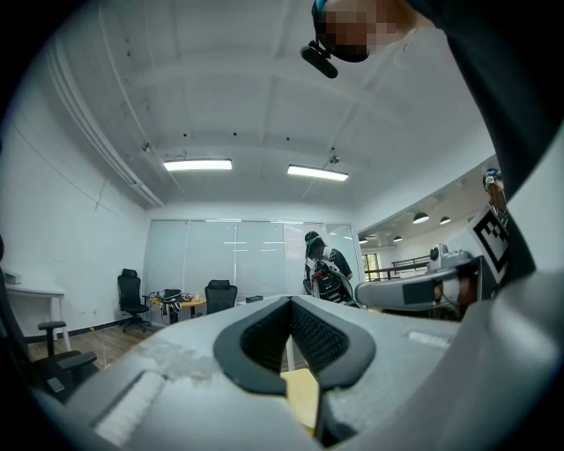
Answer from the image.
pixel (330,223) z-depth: 3213 millimeters
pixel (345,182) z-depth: 3443 millimeters
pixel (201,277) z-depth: 2214 millimeters
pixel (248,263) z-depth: 2518 millimeters
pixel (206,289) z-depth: 1699 millimeters
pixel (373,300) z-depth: 107 millimeters
